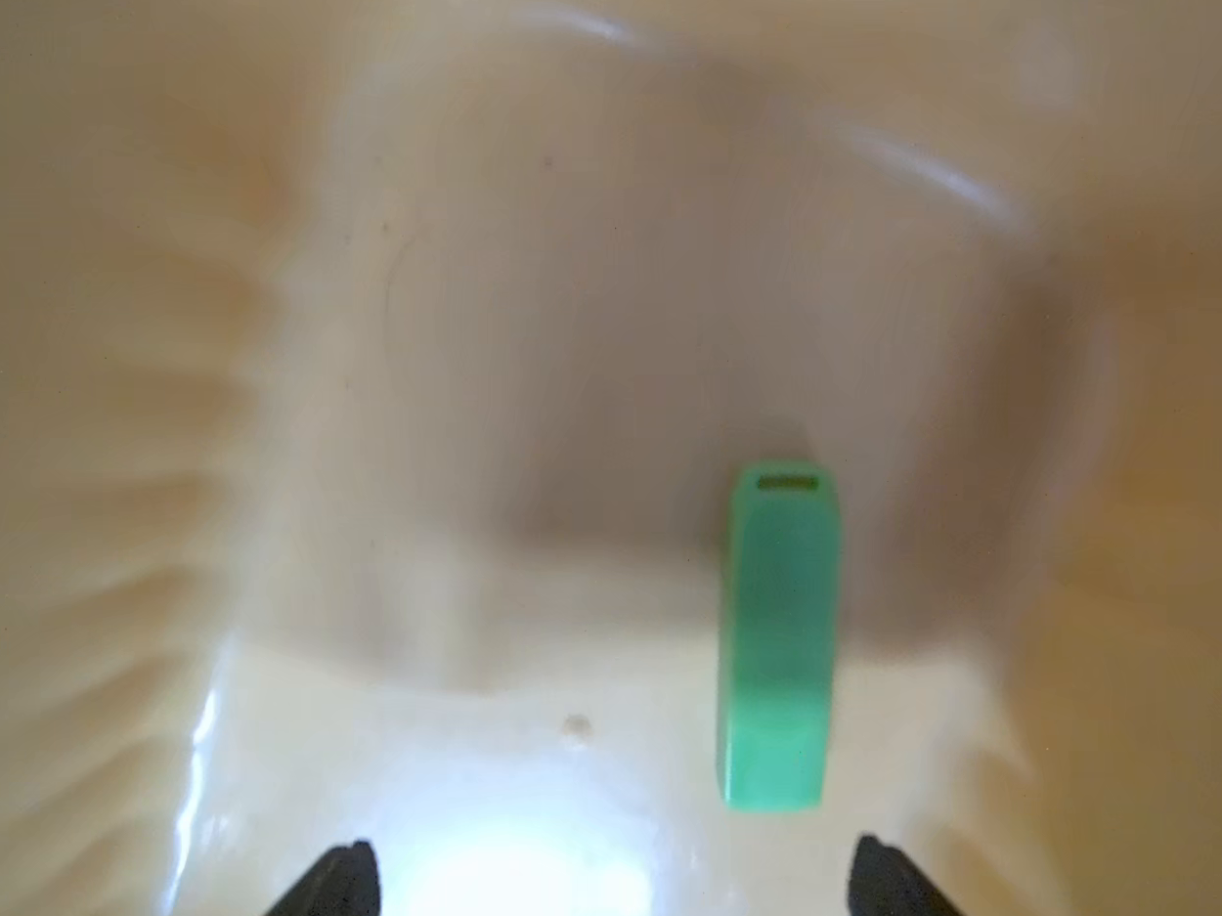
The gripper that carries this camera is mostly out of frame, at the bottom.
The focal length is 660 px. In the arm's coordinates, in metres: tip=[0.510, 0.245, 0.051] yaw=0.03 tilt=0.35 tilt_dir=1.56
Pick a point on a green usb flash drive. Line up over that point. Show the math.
Green usb flash drive: at (783, 509)
Going straight down, the gripper lands at: (585, 774)
Error right in the picture: about 0.034 m
Error up in the picture: about 0.050 m
Picture right, in the arm's axes = (cos(yaw), sin(yaw)) = (cos(0.03), sin(0.03)) = (1.000, 0.030)
Picture up, in the arm's axes = (-sin(yaw), cos(yaw)) = (-0.030, 1.000)
Move = error right * picture right + error up * picture up = 0.034 * (1.000, 0.030) + 0.050 * (-0.030, 1.000) = (0.033, 0.051) m
Target = tip + move = (0.510, 0.245) + (0.033, 0.051) = (0.543, 0.296) m
Distance to move = sqrt(0.033^2 + 0.051^2) = 0.061 m
Already lined up (within 0.02 m)? 0.061 >= 0.02, so no
